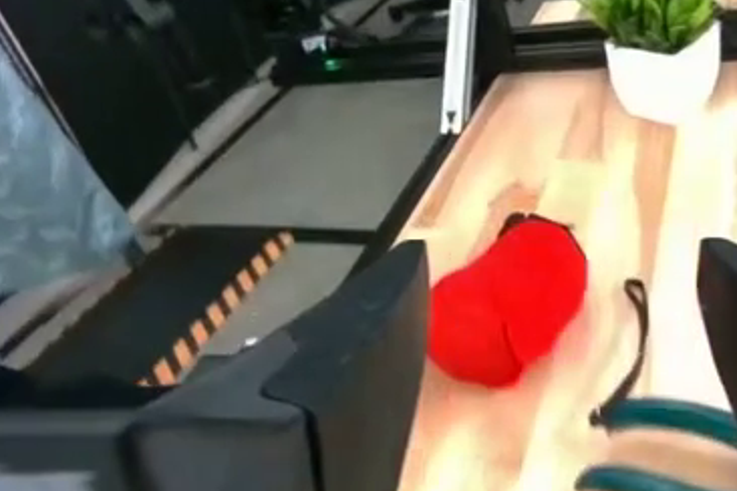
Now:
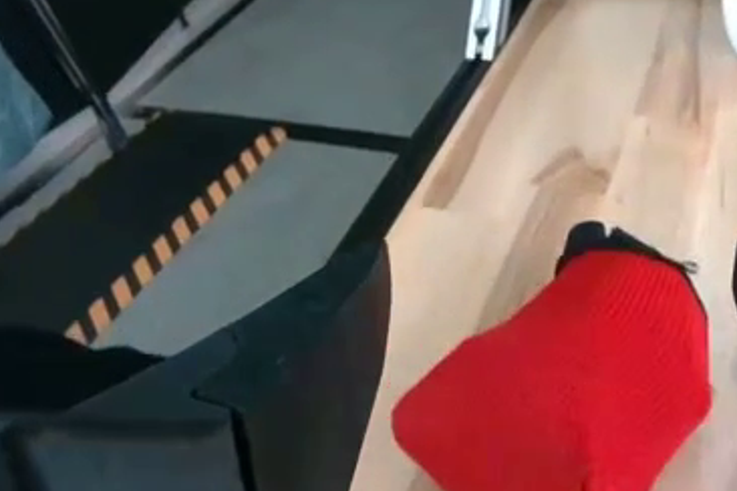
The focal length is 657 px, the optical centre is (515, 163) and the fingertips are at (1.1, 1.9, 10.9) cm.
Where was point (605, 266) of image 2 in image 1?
[524, 231]
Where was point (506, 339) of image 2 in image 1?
[469, 275]
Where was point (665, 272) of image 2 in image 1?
[557, 231]
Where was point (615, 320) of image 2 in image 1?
[527, 256]
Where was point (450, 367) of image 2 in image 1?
[436, 292]
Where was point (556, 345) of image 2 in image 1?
[495, 271]
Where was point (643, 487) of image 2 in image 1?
[543, 347]
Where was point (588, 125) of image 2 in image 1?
[527, 167]
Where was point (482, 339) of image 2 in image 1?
[454, 278]
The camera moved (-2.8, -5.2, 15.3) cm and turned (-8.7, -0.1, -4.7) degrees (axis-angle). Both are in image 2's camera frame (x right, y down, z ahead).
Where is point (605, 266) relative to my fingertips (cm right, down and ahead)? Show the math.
In image 1: (524, 231)
Lens distortion: small
With the camera's turn undone = (524, 231) rotated by (8.7, 0.1, 4.7) degrees = (524, 132)
Parallax in y = 132 - 266 = -134 px
Pixels from centre = 132 - 163 = -31 px
Depth = (focal length * move down - pixels from centre * move ahead) / parallax = (657 * (-5.2) - (-31) * 15.3) / (-134) = (-3416.4 - (-474.3)) / (-134) = -2942.1 / (-134) = 22.0 cm
Right of the camera = (x - centre x) * depth / focal length = (605 - 515) * 22.0 / 657 = 3.0 cm
Down from the camera = (y - centre y) * depth / focal length = (266 - 163) * 22.0 / 657 = 3.4 cm
From the fingertips = (right, down, depth) - fingertips = (3.0, 3.4, 22.0) - (1.1, 1.9, 10.9) = (1.9, 1.5, 11.1) cm
Between the fingers? no
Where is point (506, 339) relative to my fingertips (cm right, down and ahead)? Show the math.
In image 1: (469, 275)
Lens distortion: small
With the camera's turn undone = (469, 275) rotated by (8.7, 0.1, 4.7) degrees = (466, 170)
Parallax in y = 170 - 339 = -169 px
Pixels from centre = 170 - 163 = 7 px
Depth = (focal length * move down - pixels from centre * move ahead) / parallax = (657 * (-5.2) - 7 * 15.3) / (-169) = (-3416.4 - 107.1) / (-169) = -3523.5 / (-169) = 20.8 cm
Right of the camera = (x - centre x) * depth / focal length = (506 - 515) * 20.8 / 657 = -0.3 cm
Down from the camera = (y - centre y) * depth / focal length = (339 - 163) * 20.8 / 657 = 5.6 cm
From the fingertips = (right, down, depth) - fingertips = (-0.3, 5.6, 20.8) - (1.1, 1.9, 10.9) = (-1.4, 3.7, 9.9) cm
Between the fingers? no
